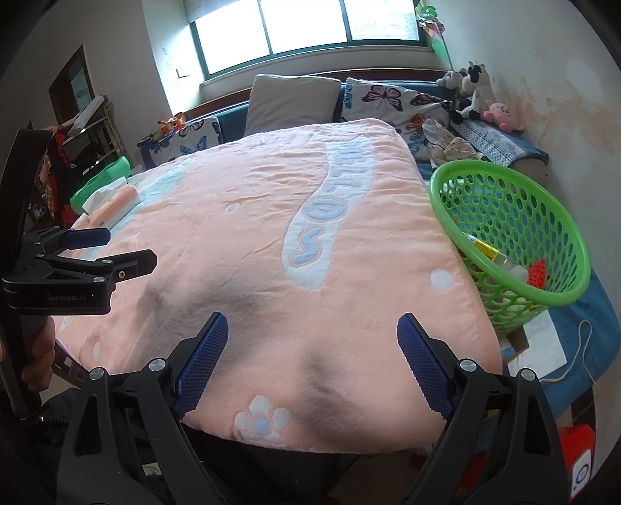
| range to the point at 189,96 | 147.9cm. |
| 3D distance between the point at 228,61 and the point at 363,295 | 240.1cm. |
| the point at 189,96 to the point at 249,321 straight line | 210.4cm. |
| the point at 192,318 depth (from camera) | 20.7cm. |
